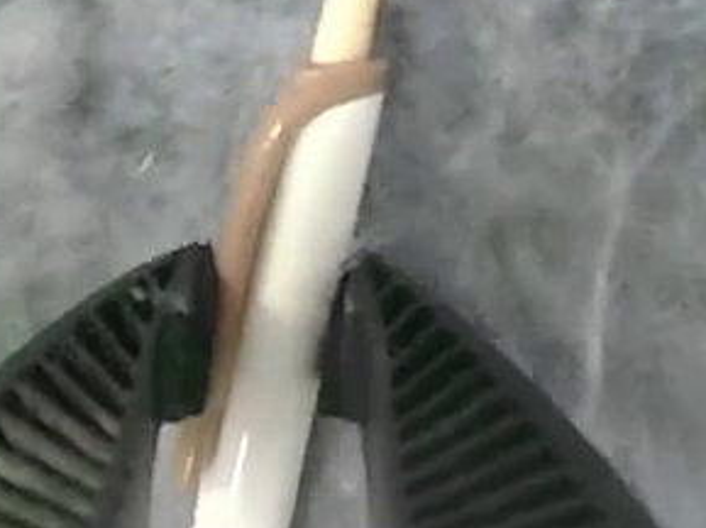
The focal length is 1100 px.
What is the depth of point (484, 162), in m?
0.124
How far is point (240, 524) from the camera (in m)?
0.127
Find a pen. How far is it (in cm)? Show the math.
Pixel: (333, 130)
Edge pixels: (220, 313), (322, 336)
Size in pixels = √((322 - 220)² + (336 - 313)²) = 105 px
Actual size ≈ 1.2 cm
Distance from the camera = focal length · actual size / size in pixels = 1100 · 1.2 / 105 = 12.6 cm
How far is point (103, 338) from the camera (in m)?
0.111
